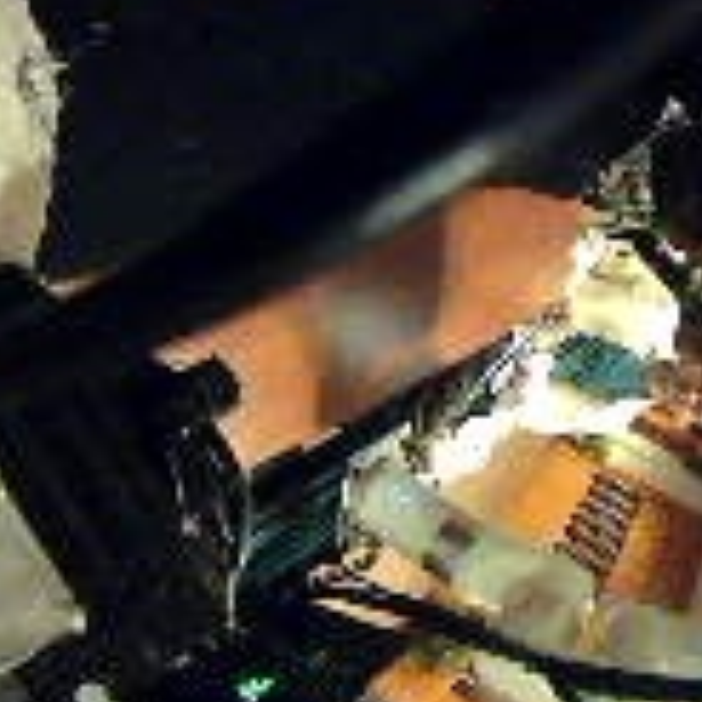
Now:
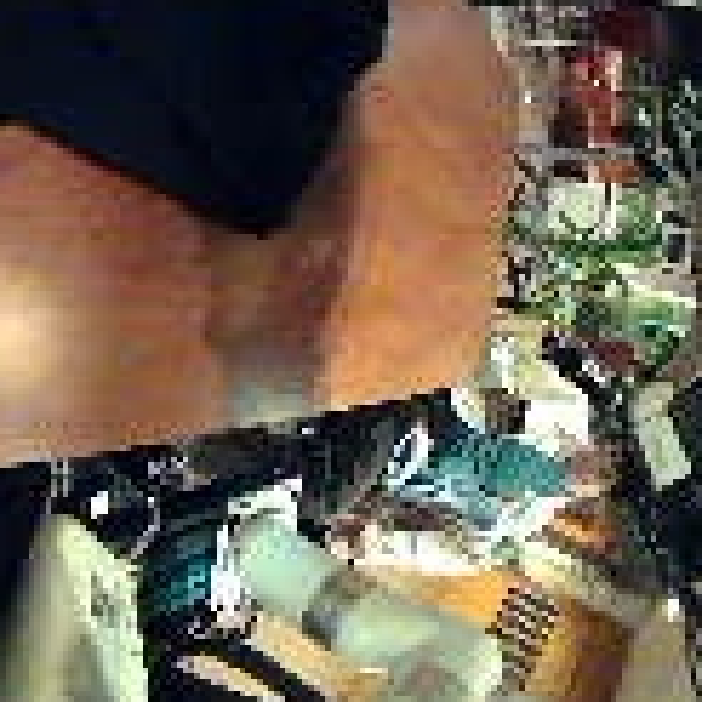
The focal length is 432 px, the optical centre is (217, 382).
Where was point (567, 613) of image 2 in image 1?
[650, 501]
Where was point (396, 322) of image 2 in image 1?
[498, 267]
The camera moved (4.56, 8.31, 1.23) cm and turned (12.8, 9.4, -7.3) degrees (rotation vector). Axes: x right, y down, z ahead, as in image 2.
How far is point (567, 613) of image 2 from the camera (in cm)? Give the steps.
Match in image 1: (650, 501)
Lens distortion: too large to triangulate
Depth ≈ 362.7 cm
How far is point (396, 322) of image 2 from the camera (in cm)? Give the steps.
Match in image 1: (498, 267)
Lens distortion: too large to triangulate
Depth ≈ 50.3 cm
